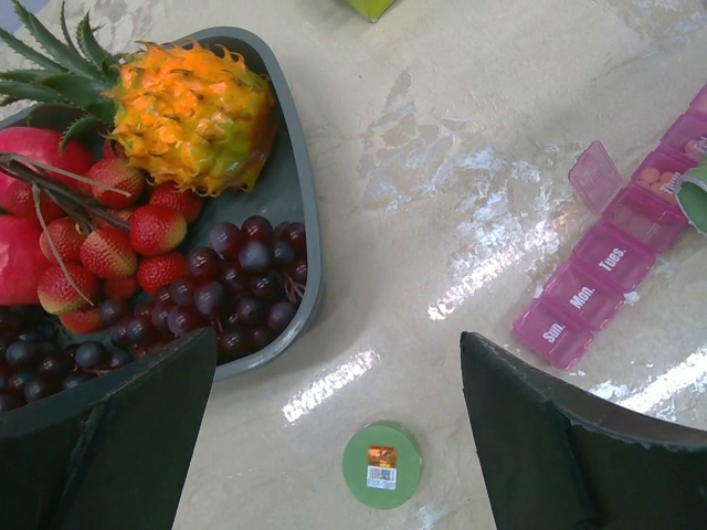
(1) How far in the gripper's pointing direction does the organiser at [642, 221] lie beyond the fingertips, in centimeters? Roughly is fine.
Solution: 11 cm in the pointing direction.
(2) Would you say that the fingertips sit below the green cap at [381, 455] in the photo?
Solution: No.
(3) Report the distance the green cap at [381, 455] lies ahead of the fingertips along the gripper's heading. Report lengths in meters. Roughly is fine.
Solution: 0.01 m along the approach axis.
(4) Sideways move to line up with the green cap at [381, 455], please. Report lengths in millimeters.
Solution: Should be 21 mm to the right.
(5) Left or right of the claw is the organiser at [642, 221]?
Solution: My answer: right.
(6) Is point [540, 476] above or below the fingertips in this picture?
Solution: In the picture, point [540, 476] is below the fingertips.
